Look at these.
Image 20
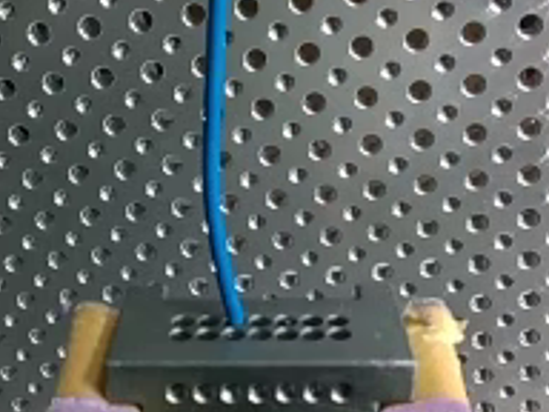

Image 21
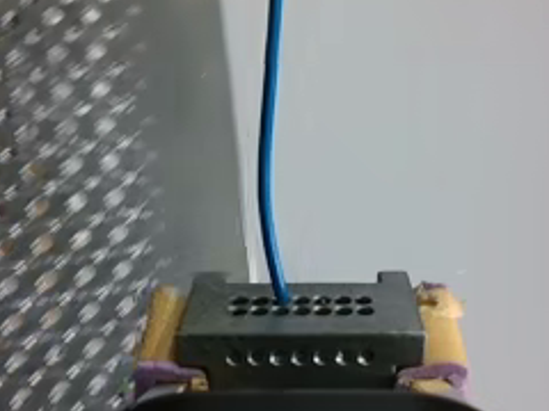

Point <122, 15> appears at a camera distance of thirty-nine centimetres.
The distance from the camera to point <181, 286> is thirty-nine centimetres.
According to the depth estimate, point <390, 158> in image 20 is thirty-four centimetres from the camera.
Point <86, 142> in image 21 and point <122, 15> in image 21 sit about seven centimetres from each other.
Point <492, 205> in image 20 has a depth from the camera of thirty-five centimetres.
